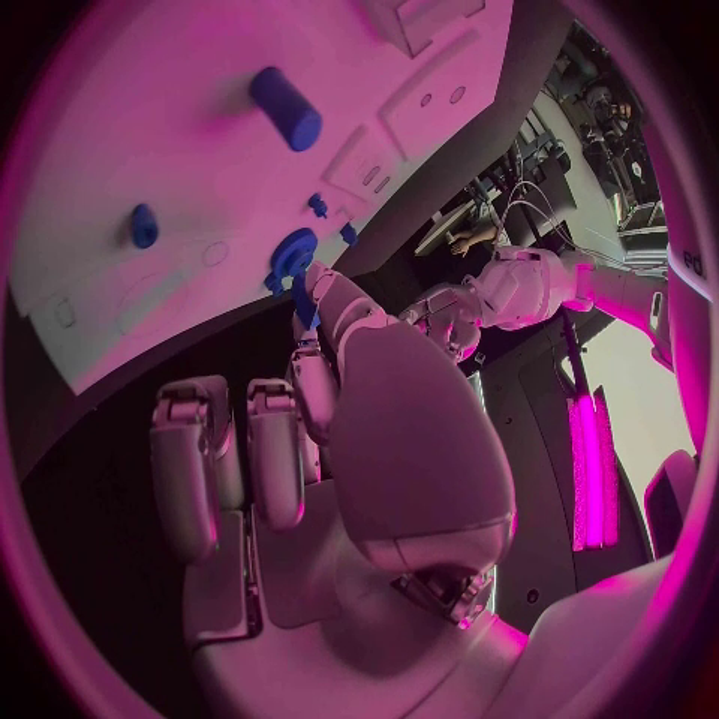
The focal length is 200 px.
Of the two, the spot at pixel (x=531, y=361) and the spot at pixel (x=474, y=369), the farther is the spot at pixel (x=474, y=369).
Of the two, the spot at pixel (x=520, y=342) and the spot at pixel (x=253, y=265), the farther is the spot at pixel (x=520, y=342).
Of the two, the spot at pixel (x=486, y=192) and the spot at pixel (x=507, y=409), the farther is the spot at pixel (x=507, y=409).
The distance between the camera and the spot at pixel (x=306, y=253) comes out to 0.21 m.
The vector from the spot at pixel (x=474, y=369) to the spot at pixel (x=520, y=342) has a length of 0.92 m.
